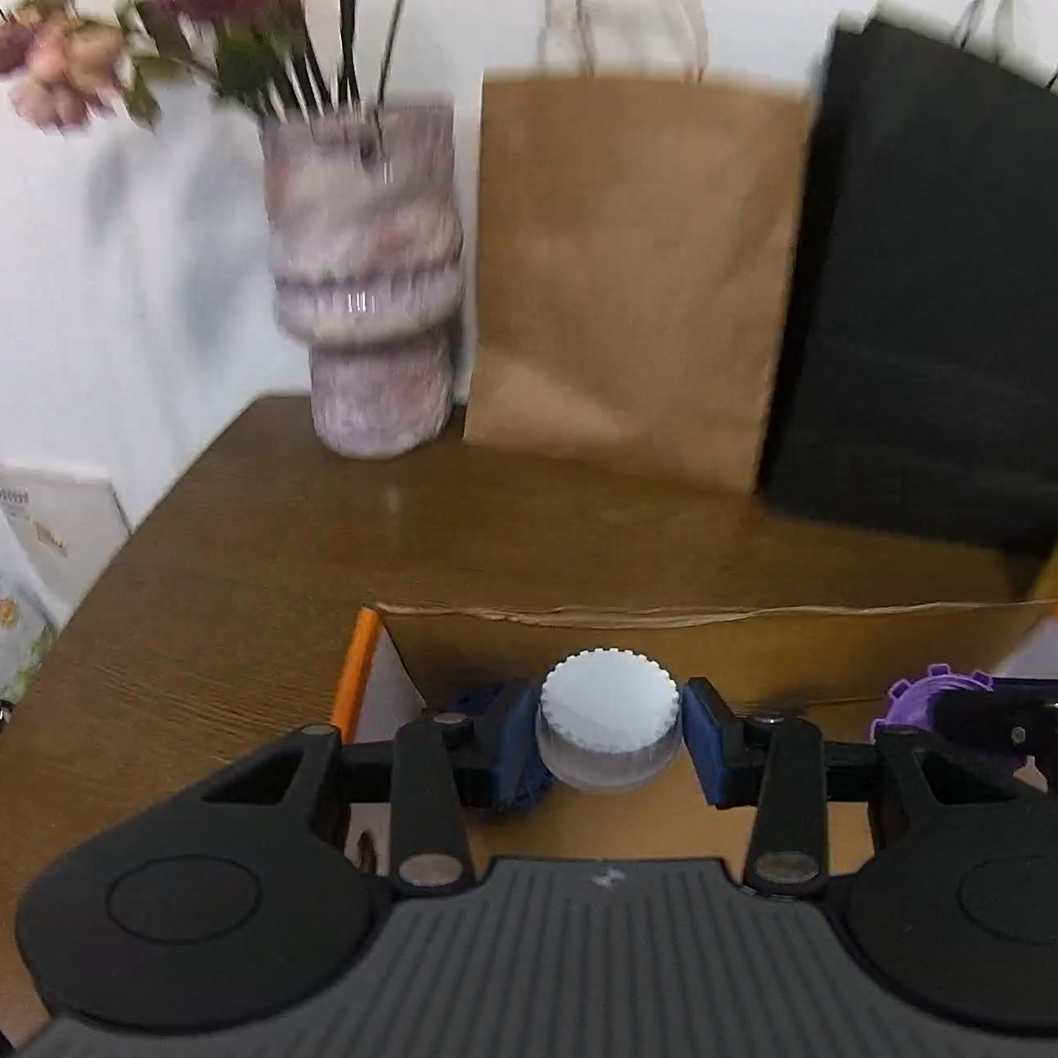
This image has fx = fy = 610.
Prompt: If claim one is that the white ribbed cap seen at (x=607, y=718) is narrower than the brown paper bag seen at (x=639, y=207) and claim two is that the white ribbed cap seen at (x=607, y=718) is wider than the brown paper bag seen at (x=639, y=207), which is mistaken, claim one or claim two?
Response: Claim two.

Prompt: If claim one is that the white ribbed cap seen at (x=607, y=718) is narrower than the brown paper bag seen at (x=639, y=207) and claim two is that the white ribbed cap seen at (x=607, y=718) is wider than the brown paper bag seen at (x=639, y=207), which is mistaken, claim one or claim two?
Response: Claim two.

